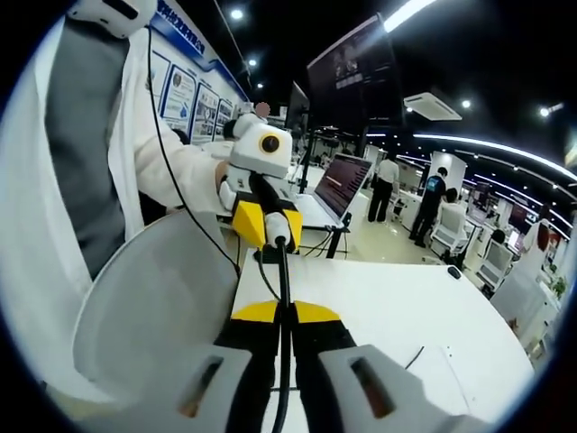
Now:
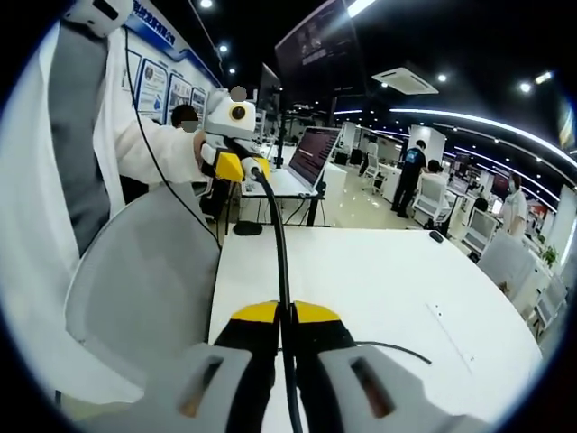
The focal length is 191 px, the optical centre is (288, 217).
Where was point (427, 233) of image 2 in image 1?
[446, 268]
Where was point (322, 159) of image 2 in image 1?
[351, 191]
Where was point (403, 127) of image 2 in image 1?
[425, 153]
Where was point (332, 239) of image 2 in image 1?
[353, 272]
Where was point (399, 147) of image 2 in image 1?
[420, 173]
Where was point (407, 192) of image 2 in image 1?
[426, 221]
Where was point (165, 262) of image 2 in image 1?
[181, 290]
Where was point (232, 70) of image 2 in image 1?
[260, 85]
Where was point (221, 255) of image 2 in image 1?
[239, 283]
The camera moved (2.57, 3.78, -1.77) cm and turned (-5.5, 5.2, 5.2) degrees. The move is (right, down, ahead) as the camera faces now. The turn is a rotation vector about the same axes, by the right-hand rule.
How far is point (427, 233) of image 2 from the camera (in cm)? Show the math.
Match in image 1: (446, 268)
Lens distortion: too large to triangulate
Depth by eye: about 88.0 cm
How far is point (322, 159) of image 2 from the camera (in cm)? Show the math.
Match in image 1: (351, 191)
Lens distortion: small
Corrected for the turn = (351, 191) rotated by (5.5, -5.2, -5.2) degrees = (330, 168)
Parallax in y = 168 - 159 = 9 px, too small to triangulate
Depth by eye: about 64.7 cm
